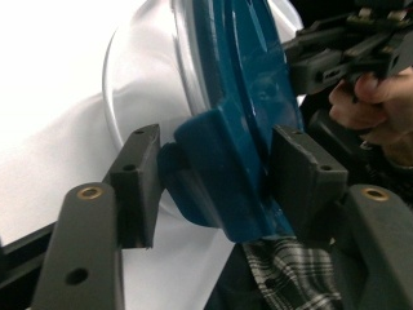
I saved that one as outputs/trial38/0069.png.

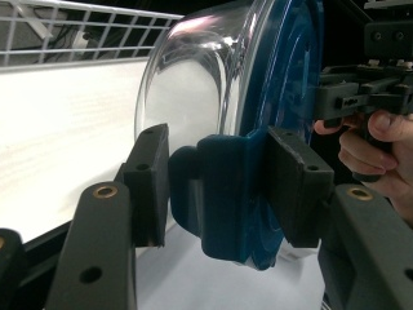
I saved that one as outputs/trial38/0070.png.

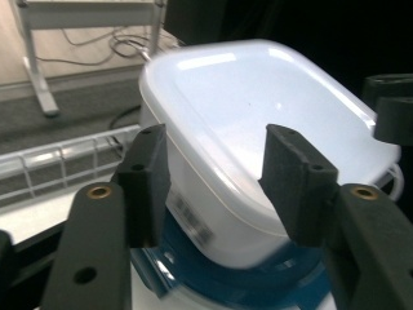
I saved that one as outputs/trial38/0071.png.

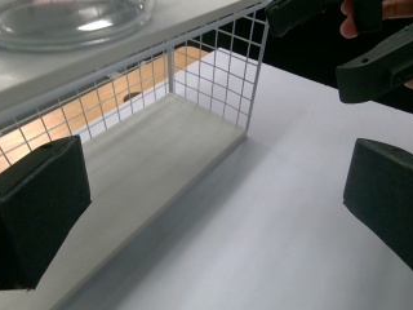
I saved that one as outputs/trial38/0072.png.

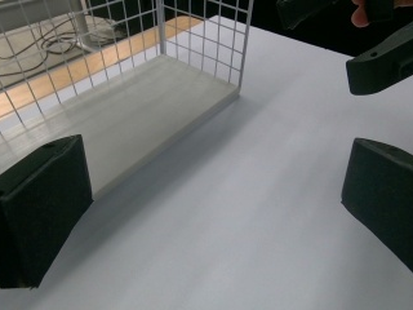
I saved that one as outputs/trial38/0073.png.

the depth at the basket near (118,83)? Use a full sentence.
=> The depth of the basket near (118,83) is 39.3cm.
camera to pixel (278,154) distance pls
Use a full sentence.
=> Relative to the camera, pixel (278,154) sits at a depth of 32.7cm.
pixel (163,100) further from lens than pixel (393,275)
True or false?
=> true
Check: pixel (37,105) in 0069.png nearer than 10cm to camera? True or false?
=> false
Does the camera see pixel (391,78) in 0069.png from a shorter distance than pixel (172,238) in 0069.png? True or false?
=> false
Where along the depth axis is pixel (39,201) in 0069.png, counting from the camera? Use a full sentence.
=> Seen from the camera, pixel (39,201) in 0069.png lies at a depth of 11.8cm.
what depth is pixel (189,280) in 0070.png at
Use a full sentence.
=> Looking through the camera, pixel (189,280) in 0070.png is about 39.6cm away.
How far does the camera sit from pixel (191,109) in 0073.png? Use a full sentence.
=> In camera coordinates, pixel (191,109) in 0073.png has a depth of 35.6cm.
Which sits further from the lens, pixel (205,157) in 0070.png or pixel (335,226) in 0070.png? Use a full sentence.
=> Of the two, pixel (335,226) in 0070.png and pixel (205,157) in 0070.png, the farther is pixel (205,157) in 0070.png.
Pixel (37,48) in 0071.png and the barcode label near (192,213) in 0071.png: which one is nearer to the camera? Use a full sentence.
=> Weighing pixel (37,48) in 0071.png against the barcode label near (192,213) in 0071.png for camera distance, the nearer is the barcode label near (192,213) in 0071.png.
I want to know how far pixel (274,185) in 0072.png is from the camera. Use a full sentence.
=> The distance from the camera to pixel (274,185) in 0072.png is 36.2cm.
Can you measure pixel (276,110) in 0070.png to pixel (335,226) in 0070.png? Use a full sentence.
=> Pixel (276,110) in 0070.png and pixel (335,226) in 0070.png sit about 7.6cm from each other.
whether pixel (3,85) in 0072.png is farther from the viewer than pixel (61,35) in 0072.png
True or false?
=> false
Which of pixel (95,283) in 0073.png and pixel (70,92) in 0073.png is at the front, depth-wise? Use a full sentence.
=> Checking pixel (95,283) in 0073.png against pixel (70,92) in 0073.png, the one with less depth is pixel (95,283) in 0073.png.
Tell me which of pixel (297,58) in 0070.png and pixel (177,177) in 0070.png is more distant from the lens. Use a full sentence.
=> Comparing how far pixel (297,58) in 0070.png and pixel (177,177) in 0070.png are from the camera, the farther is pixel (297,58) in 0070.png.
